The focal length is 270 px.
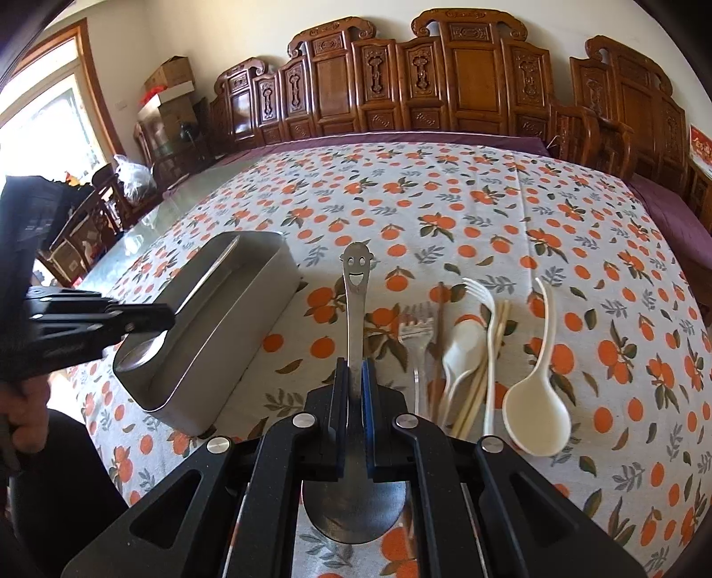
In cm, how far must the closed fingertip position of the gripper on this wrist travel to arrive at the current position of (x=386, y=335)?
9.5

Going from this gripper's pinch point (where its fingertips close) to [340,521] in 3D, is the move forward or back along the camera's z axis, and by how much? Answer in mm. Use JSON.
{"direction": "back", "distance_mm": 51}

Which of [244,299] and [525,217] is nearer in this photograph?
[244,299]

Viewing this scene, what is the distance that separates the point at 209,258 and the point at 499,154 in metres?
0.571

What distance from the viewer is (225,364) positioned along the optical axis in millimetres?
197

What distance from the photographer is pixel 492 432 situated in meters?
0.145

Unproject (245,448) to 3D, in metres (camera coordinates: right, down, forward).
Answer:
(-0.033, 0.045, 0.070)

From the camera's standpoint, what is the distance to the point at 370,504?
83 mm

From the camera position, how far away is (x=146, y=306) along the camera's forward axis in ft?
0.499

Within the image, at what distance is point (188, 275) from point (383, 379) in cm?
23.9

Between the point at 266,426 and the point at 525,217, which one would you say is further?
the point at 525,217

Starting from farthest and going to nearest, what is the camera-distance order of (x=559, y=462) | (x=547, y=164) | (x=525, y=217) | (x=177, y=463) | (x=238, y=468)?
(x=547, y=164) > (x=525, y=217) > (x=177, y=463) > (x=559, y=462) > (x=238, y=468)

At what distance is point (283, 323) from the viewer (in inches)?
9.89

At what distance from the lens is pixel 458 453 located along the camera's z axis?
0.228 feet

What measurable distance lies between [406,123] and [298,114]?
0.624m

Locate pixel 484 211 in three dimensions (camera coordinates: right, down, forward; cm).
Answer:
(17.0, -11.5, 31.7)

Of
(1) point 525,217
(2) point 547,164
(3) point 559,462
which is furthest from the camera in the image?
(2) point 547,164

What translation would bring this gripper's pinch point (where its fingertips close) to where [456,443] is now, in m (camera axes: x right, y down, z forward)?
(0.030, 0.008, -0.057)

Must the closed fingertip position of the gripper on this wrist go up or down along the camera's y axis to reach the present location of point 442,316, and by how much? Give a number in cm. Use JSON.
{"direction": "up", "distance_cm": 2.3}

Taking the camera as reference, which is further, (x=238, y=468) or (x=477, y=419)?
(x=477, y=419)

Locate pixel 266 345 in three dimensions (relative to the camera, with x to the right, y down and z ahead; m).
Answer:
(-0.079, 0.041, 0.237)

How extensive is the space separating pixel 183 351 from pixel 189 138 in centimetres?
186.9

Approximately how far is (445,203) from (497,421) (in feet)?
0.948

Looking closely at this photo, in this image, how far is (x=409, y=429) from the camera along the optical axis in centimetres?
7.4

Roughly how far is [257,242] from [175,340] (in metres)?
0.148

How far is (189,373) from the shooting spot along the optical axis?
16.3cm

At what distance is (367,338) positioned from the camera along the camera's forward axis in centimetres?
22.2
